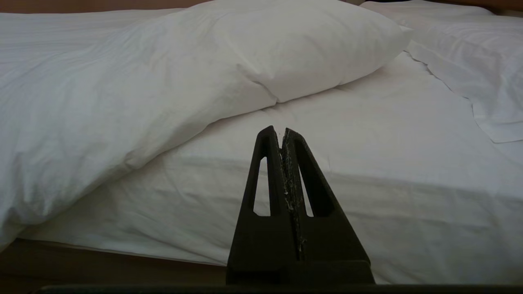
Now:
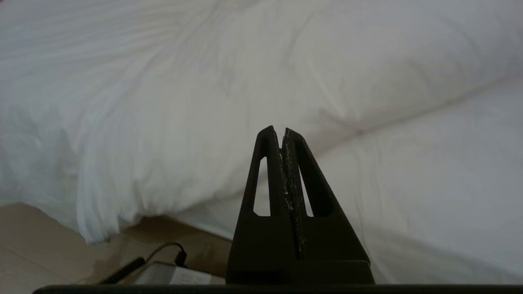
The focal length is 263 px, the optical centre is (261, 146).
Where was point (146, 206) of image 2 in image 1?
[28, 198]
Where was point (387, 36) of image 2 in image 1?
[287, 19]
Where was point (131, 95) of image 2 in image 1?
[30, 75]
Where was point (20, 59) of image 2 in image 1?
out of view
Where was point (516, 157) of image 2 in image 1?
[399, 113]
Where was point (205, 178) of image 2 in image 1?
[115, 139]
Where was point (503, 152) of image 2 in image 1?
[390, 111]
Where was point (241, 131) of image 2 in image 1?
[160, 88]
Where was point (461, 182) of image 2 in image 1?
[366, 129]
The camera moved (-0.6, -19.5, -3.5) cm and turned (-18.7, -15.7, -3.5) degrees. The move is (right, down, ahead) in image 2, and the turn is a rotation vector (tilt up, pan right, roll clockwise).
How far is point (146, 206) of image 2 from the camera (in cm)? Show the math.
Same point in image 1: (28, 198)
Lens distortion: small
Corrected for the turn = (28, 198) rotated by (18.7, 15.7, 3.5) degrees = (134, 99)
Parallax in y = 99 - 206 = -107 px
Pixels from centre = 99 - 146 = -47 px
Depth = (focal length * move down - pixels from centre * move ahead) / parallax = (263 * (-19.5) - (-47) * (-3.5)) / (-107) = (-5128.5 - 164.5) / (-107) = -5293 / (-107) = 49.5 cm
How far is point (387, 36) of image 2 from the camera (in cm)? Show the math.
Same point in image 1: (287, 19)
Lens distortion: small
Corrected for the turn = (287, 19) rotated by (18.7, 15.7, 3.5) degrees = (397, -126)
Parallax in y = -126 - 36 = -162 px
Pixels from centre = -126 - 146 = -272 px
Depth = (focal length * move down - pixels from centre * move ahead) / parallax = (263 * (-19.5) - (-272) * (-3.5)) / (-162) = (-5128.5 - 952) / (-162) = -6080.5 / (-162) = 37.5 cm
